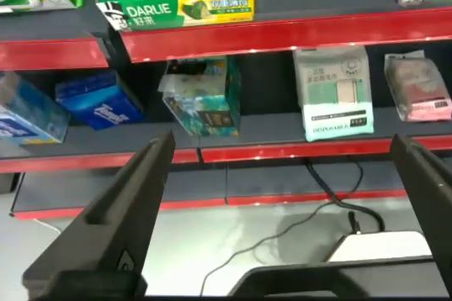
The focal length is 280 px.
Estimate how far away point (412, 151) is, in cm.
11.1
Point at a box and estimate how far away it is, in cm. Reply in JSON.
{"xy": [31, 118], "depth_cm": 65.9}
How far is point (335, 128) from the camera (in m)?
0.693
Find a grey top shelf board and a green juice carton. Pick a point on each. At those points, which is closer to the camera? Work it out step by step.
Grey top shelf board: pixel (270, 129), depth ≈ 73.5 cm
Green juice carton: pixel (134, 14), depth ≈ 33.7 cm
Depths: 33.7 < 73.5
Answer: green juice carton
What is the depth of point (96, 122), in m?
0.725
